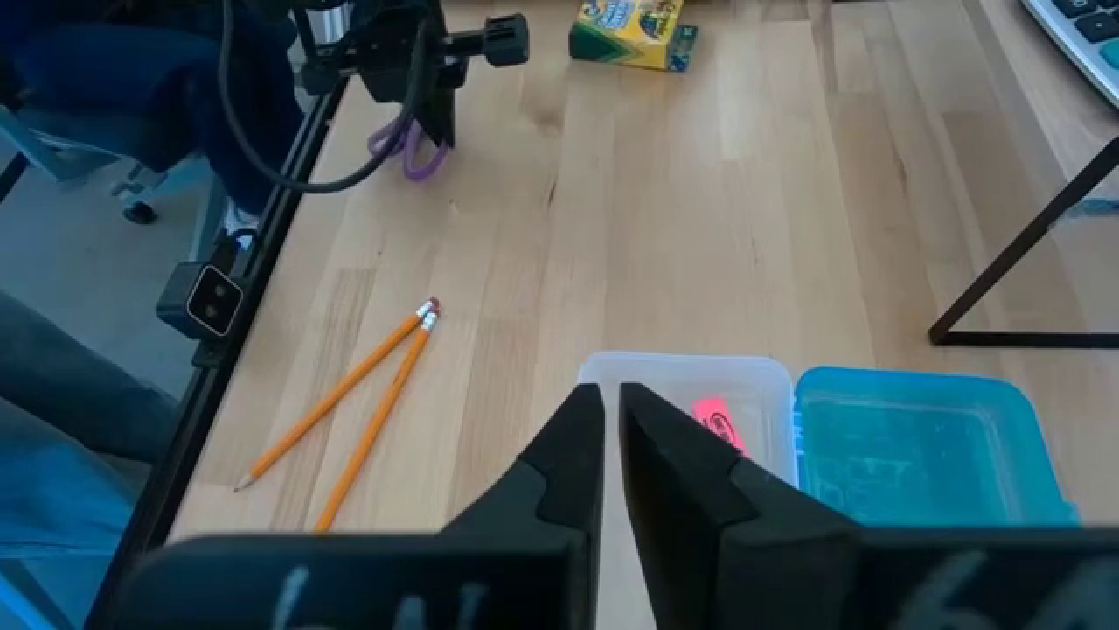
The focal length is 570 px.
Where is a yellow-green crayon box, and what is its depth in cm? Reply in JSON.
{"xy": [626, 34], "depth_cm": 53.1}
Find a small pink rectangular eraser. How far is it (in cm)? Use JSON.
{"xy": [712, 410], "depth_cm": 37.9}
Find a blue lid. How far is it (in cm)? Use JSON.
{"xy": [922, 455], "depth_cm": 35.2}
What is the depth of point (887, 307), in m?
0.41
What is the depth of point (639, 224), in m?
0.46
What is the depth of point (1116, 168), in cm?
25.6
